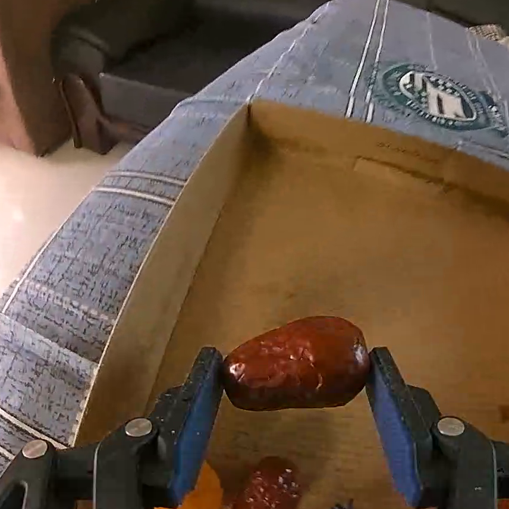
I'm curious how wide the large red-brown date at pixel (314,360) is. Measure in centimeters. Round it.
3 centimeters

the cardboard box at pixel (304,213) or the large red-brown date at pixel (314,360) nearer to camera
the large red-brown date

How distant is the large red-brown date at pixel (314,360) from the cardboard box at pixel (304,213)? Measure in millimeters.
109 millimeters

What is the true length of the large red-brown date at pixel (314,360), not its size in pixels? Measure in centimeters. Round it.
4 centimeters

